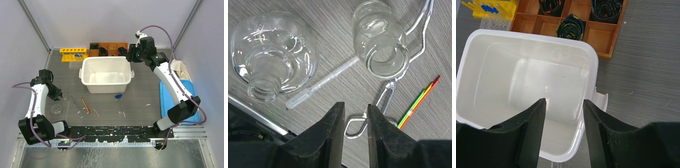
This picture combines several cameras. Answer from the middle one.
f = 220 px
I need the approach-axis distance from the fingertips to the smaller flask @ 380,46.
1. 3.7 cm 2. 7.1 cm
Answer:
1
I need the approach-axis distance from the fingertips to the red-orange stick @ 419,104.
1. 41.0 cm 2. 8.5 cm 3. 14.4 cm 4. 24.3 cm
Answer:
2
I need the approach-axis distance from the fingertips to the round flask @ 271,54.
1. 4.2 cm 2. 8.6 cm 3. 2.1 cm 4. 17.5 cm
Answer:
1
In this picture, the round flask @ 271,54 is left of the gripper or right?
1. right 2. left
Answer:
2
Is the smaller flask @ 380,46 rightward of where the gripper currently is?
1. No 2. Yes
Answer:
2
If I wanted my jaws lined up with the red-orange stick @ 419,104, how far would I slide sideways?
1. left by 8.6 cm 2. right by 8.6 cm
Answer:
2
